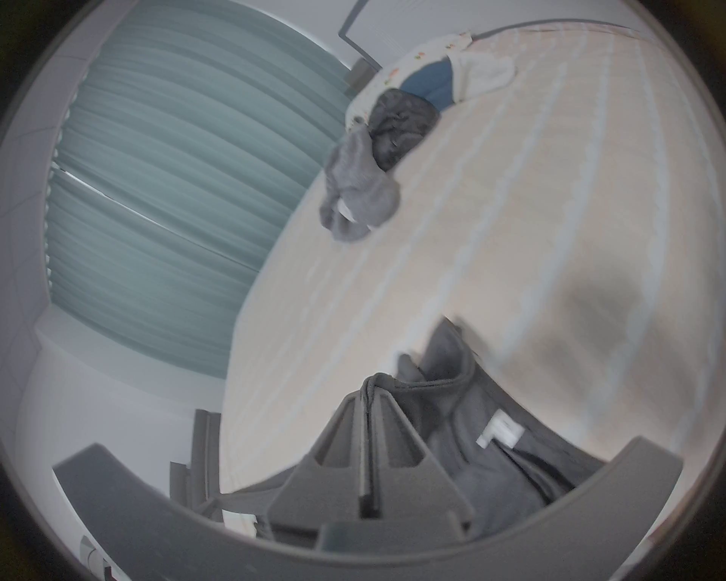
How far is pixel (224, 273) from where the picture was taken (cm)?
The distance between the lens and pixel (224, 273) is 143 cm.
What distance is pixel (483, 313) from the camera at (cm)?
The distance from the camera to pixel (483, 313) is 15 cm.
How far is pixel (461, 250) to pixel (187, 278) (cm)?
Pixel (461, 250) and pixel (187, 278) are 192 cm apart.
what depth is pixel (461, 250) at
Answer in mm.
From where the picture was taken, pixel (461, 250) is about 181 mm away.
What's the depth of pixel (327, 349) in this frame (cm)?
From where the picture was taken, pixel (327, 349) is about 29 cm away.
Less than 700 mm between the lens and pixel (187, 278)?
no
